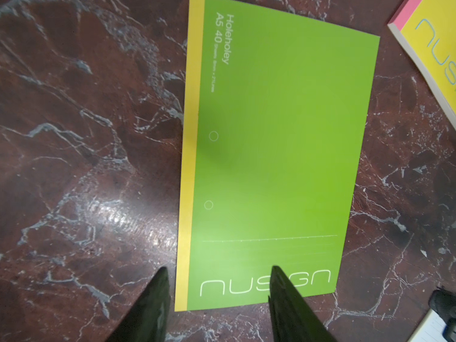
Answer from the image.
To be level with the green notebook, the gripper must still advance 86 mm.
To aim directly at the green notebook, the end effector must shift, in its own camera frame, up.
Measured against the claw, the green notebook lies right.
